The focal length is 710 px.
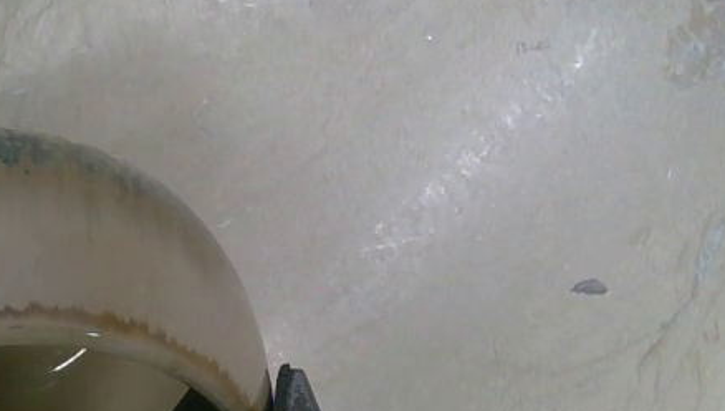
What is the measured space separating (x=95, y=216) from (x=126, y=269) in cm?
1.0

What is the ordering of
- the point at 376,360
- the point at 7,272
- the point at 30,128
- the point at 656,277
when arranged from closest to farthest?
the point at 7,272
the point at 30,128
the point at 376,360
the point at 656,277

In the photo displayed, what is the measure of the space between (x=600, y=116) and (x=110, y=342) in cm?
20.8

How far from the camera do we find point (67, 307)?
0.321 ft

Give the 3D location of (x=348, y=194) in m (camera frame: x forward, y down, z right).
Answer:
(0.243, -0.003, -0.005)

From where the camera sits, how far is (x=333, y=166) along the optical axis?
0.240m

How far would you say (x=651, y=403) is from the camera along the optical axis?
0.290 m

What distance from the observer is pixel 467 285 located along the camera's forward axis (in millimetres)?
260

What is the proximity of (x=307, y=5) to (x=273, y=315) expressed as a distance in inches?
4.03

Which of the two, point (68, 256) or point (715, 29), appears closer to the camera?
point (68, 256)

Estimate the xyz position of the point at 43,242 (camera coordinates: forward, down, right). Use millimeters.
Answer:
(102, 5, -47)

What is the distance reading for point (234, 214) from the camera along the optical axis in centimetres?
23.3

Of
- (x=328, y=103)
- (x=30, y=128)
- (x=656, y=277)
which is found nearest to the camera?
(x=30, y=128)

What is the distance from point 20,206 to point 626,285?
0.762 feet

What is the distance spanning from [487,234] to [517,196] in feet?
0.055

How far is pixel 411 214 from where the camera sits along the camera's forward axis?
0.250 m

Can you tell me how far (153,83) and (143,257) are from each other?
12.2cm

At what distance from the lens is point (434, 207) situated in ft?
0.826

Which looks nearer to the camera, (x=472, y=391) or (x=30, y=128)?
(x=30, y=128)

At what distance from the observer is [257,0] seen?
8.83 inches

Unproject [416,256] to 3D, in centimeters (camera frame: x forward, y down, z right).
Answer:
(25.3, 1.8, 1.8)

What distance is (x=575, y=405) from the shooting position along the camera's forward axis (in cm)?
28.1

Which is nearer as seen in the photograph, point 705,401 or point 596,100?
point 596,100
